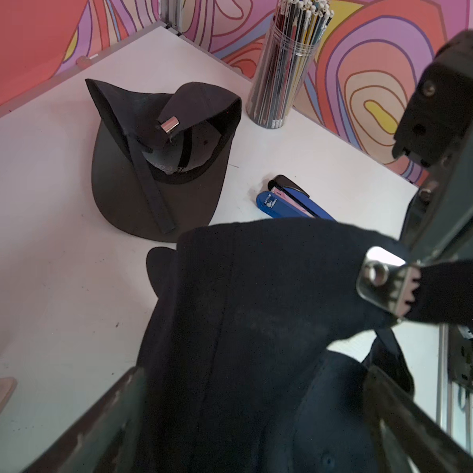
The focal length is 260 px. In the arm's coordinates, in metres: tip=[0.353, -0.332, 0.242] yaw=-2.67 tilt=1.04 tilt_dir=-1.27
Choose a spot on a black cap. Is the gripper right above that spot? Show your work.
Black cap: pixel (164, 135)
Where the gripper would land: (190, 398)
Offset right in the image ≈ -0.073 m
Offset up in the image ≈ 0.274 m
Image right, in the arm's axes = (cos(yaw), sin(yaw)) = (cos(-2.67), sin(-2.67)) = (-0.891, -0.454)
Image up, in the arm's axes = (-sin(yaw), cos(yaw)) = (0.454, -0.891)
Move = offset right × image right + offset up × image up = -0.073 × (-0.891, -0.454) + 0.274 × (0.454, -0.891) = (0.189, -0.211) m
New position = tip + move = (0.353, -0.332) + (0.189, -0.211) = (0.542, -0.543) m
Length of the move = √(0.189² + (-0.211)²) = 0.283 m
Lined up (within 0.02 m)? 0.283 ≥ 0.02, so no
